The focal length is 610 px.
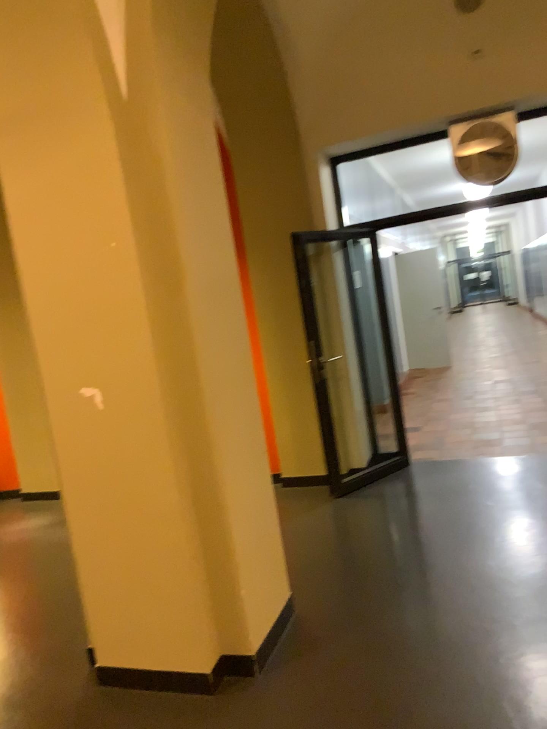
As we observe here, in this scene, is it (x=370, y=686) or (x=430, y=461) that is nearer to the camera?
(x=370, y=686)

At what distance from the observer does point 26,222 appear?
2.44 meters

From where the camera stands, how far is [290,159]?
15.5ft

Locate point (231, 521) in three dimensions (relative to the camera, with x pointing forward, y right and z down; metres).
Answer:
(2.48, -0.17, 0.67)

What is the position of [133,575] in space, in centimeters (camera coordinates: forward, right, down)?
(250, -57, 90)

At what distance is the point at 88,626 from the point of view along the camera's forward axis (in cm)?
262

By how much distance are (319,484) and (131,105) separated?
3388 mm

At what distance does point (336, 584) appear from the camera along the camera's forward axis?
10.5 feet

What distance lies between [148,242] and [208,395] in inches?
25.6

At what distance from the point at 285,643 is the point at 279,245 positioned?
3029mm

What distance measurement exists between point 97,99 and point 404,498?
327 cm

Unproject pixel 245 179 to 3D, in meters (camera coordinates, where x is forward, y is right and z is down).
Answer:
(4.79, -0.21, -1.40)

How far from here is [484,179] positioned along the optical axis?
456cm

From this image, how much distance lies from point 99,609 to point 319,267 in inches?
115

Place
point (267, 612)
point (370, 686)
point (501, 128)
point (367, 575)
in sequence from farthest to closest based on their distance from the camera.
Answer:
point (501, 128)
point (367, 575)
point (267, 612)
point (370, 686)

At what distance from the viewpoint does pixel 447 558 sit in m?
3.27

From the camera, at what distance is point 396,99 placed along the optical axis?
4.51 metres

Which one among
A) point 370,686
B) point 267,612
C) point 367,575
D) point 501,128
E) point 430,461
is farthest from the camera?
point 430,461

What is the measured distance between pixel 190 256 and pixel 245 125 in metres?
2.70

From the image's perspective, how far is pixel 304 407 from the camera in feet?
16.1

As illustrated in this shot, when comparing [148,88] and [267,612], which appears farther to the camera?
[267,612]

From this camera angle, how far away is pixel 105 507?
250cm

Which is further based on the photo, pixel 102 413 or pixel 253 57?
pixel 253 57
